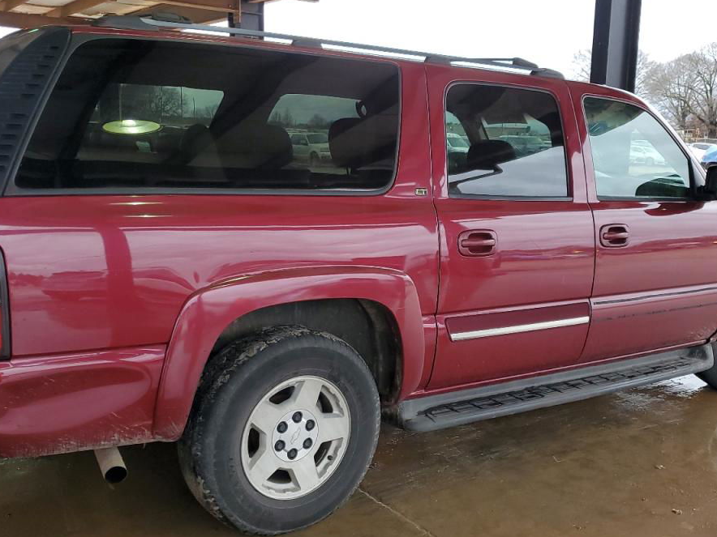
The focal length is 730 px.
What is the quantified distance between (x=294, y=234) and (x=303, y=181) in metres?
0.27

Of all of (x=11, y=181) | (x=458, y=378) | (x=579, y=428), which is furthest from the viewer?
(x=579, y=428)

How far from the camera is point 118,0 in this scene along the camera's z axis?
39.9ft

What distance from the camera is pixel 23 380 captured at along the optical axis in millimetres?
2180

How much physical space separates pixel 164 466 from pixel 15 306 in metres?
1.53

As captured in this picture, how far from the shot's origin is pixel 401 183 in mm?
2965

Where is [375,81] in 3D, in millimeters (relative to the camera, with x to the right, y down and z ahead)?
(72, -773, 3054)

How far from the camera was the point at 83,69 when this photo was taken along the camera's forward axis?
2.40m

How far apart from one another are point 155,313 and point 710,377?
3.70 m

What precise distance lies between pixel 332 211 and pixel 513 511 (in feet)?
4.94

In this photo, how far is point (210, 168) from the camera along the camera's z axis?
2.58 metres

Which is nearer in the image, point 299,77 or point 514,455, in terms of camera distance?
point 299,77

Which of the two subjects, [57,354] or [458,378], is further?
[458,378]

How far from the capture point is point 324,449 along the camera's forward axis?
2889 mm

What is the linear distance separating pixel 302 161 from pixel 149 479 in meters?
1.62

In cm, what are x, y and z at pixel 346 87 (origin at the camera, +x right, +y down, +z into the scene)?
(-5, -74, 300)

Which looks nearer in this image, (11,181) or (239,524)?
(11,181)

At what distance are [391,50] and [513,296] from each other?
118 cm

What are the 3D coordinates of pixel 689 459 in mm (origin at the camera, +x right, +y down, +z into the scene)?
(1677, 970, 3666)

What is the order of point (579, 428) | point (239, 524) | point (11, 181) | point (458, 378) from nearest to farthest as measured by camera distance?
point (11, 181) < point (239, 524) < point (458, 378) < point (579, 428)

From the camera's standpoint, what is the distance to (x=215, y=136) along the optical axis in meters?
2.66

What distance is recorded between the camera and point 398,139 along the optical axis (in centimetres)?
302

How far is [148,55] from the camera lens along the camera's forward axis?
256cm
